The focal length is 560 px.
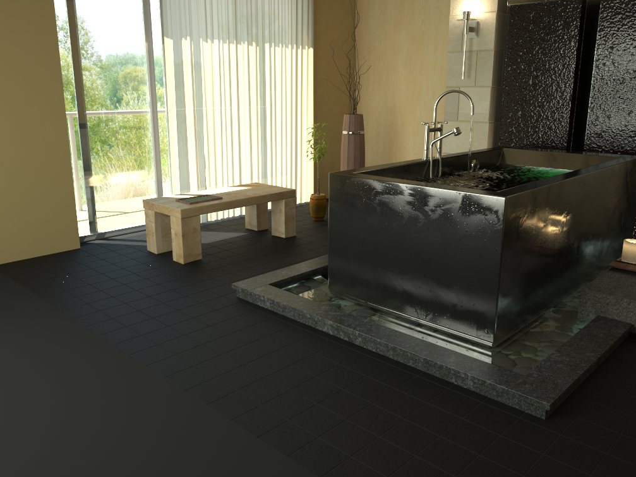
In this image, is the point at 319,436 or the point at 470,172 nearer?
the point at 319,436

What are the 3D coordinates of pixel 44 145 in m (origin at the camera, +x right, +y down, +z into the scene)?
(-1.99, -0.68, 4.06)

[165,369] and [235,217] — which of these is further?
[235,217]

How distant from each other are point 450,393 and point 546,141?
3091mm

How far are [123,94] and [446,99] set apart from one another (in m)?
2.88

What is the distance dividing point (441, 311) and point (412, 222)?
47cm

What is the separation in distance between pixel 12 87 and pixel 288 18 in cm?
265

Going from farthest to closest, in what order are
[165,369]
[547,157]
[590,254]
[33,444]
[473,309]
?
[547,157]
[590,254]
[473,309]
[165,369]
[33,444]

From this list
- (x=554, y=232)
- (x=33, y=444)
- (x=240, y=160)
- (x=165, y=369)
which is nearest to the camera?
(x=33, y=444)

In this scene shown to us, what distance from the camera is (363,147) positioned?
543cm

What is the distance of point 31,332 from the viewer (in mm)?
2892

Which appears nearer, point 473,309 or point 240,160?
point 473,309

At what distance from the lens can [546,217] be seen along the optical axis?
2.84 meters

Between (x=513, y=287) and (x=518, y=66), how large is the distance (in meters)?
2.75

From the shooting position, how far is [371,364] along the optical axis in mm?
2555

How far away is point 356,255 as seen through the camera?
3151mm

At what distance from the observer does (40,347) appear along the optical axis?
272 centimetres

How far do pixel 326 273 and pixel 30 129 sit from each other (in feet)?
7.70

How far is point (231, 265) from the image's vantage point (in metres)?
3.98

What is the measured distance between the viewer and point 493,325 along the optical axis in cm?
263

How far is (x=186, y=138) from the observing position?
4854 mm

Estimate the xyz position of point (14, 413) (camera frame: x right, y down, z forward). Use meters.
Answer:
(-1.17, 0.67, 2.17)

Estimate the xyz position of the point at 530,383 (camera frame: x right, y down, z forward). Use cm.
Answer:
(84, 57, 223)
